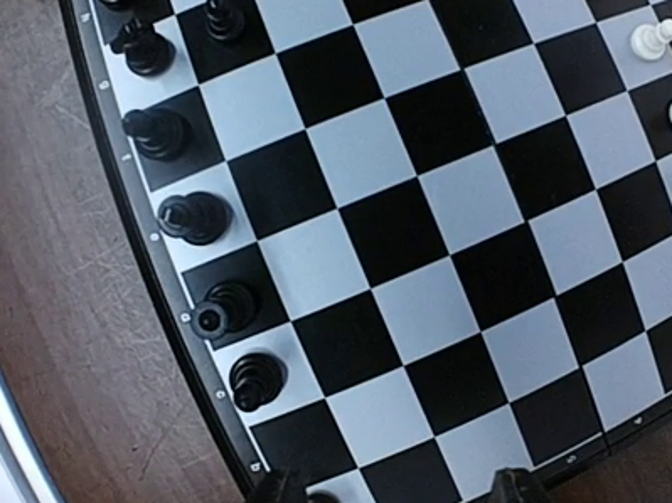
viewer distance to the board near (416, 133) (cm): 20.6
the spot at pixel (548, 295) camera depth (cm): 20.8
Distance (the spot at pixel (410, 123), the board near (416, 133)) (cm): 0.5
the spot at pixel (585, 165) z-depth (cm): 20.7
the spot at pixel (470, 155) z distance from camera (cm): 20.6
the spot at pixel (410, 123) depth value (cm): 20.6
